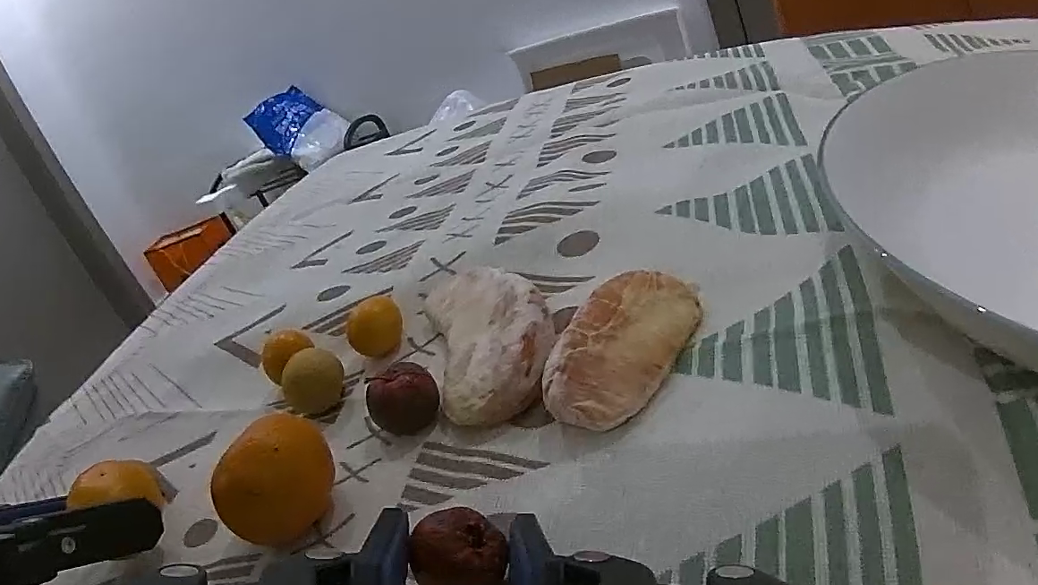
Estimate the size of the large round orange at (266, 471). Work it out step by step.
Actual size ≈ 3.6 cm
Endpoints: (235, 440), (316, 521)
Size in pixels = √((316 − 235)² + (521 − 440)²) = 115 px
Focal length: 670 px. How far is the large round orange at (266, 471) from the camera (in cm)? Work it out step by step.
Distance = focal length × actual size ÷ size in pixels = 670 × 3.6 ÷ 115 = 21.0 cm
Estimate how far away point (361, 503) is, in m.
0.213
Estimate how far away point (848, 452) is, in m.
0.148
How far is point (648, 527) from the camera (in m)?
0.161
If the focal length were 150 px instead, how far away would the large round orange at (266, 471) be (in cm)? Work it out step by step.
Distance = focal length × actual size ÷ size in pixels = 150 × 3.6 ÷ 115 = 4.7 cm
